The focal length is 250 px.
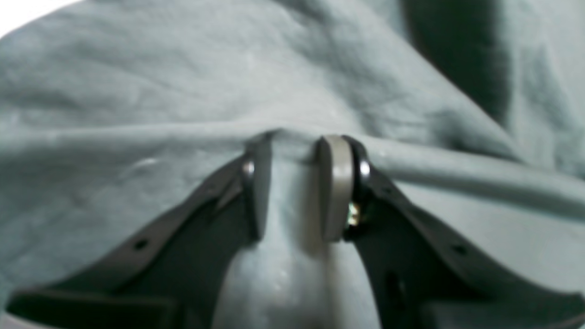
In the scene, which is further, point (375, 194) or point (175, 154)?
point (175, 154)

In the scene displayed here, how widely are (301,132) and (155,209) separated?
0.260ft

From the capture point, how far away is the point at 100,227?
0.377 feet

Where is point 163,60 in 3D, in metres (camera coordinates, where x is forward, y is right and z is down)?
(0.134, -0.068, -0.055)

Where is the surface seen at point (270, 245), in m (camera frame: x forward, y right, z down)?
(0.126, -0.011, 0.041)

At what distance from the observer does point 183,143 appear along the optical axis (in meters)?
0.125

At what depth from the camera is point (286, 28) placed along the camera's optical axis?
146 millimetres

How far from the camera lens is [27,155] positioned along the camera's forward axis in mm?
114

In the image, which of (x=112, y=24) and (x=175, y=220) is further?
(x=112, y=24)

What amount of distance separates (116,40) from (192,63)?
0.123 feet

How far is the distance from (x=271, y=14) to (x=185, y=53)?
0.053 m

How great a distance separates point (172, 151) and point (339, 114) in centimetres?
9.2

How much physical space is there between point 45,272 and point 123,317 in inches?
4.35

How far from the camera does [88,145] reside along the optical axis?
4.69 inches

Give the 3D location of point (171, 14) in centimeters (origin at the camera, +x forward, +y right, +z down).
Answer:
(13.5, -6.4, -8.0)

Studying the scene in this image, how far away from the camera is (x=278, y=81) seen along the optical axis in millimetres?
145

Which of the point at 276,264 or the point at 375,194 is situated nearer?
the point at 375,194

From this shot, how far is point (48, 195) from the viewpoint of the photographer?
0.118 meters

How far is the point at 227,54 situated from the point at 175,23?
30 mm

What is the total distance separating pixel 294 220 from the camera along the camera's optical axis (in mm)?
128

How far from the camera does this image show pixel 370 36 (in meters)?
0.141
